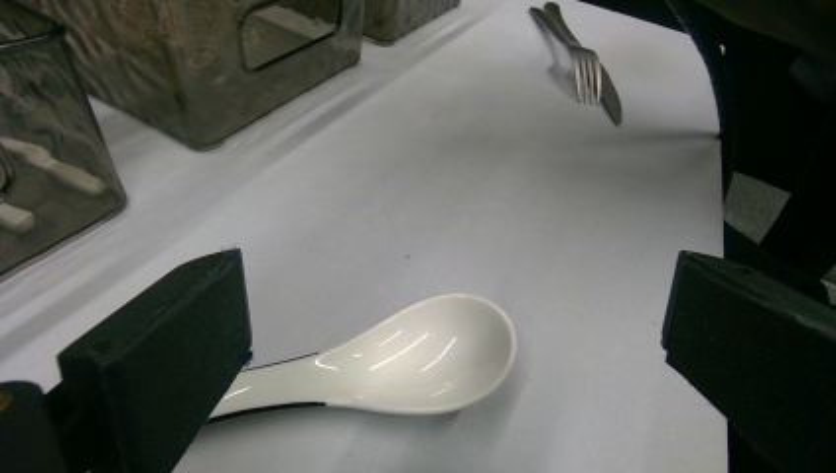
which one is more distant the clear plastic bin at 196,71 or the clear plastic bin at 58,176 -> The clear plastic bin at 196,71.
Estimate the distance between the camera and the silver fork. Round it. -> About 34 cm.
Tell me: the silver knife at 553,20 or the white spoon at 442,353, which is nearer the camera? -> The white spoon.
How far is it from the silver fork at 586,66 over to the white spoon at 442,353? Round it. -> About 28 cm.
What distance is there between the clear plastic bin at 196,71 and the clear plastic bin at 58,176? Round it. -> About 7 cm.
